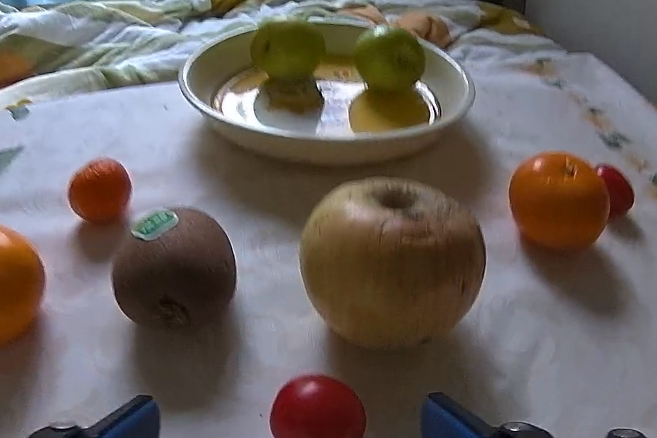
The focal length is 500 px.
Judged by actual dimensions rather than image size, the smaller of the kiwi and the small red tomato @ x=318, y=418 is the small red tomato.
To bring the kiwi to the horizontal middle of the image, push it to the right.
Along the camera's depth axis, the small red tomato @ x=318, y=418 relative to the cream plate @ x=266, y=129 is closer.
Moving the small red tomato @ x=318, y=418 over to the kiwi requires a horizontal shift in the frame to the left.
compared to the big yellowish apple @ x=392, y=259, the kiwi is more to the left in this shot.
